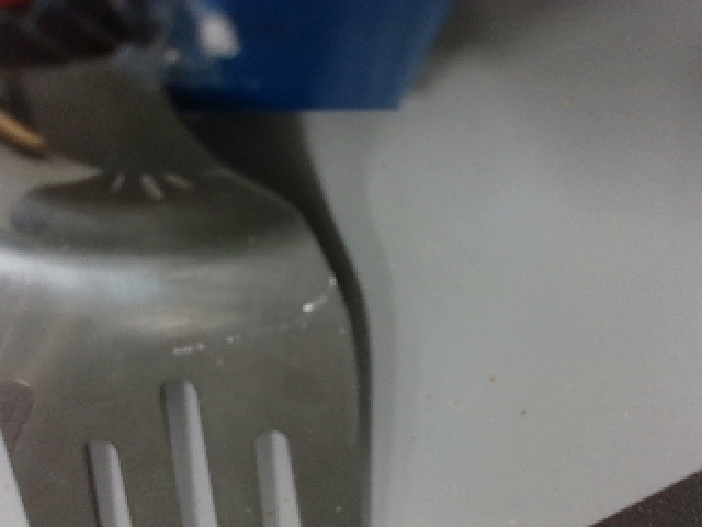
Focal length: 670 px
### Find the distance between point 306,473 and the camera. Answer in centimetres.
Depth: 8.9 centimetres.

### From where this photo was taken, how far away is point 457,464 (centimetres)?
Somewhere near 9.2 centimetres.

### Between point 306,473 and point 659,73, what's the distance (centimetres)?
Close to 6.5 centimetres.

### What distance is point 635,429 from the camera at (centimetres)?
Approximately 9.2 centimetres.

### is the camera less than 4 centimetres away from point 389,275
no

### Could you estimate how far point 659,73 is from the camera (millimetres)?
It's 75 millimetres away.

